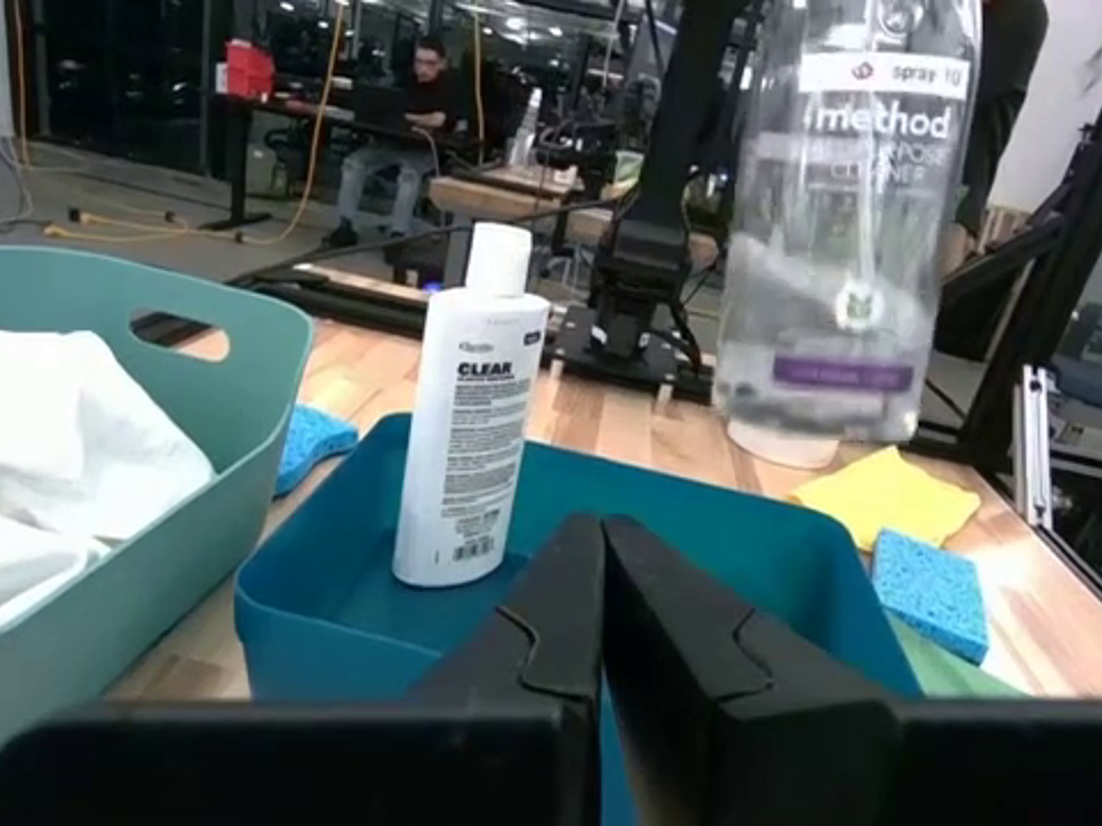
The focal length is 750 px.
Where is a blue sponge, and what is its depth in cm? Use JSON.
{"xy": [928, 586], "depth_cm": 45.2}
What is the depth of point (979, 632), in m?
0.416
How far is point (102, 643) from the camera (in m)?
0.264
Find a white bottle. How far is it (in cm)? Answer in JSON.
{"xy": [483, 320], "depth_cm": 33.1}
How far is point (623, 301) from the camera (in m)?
0.719
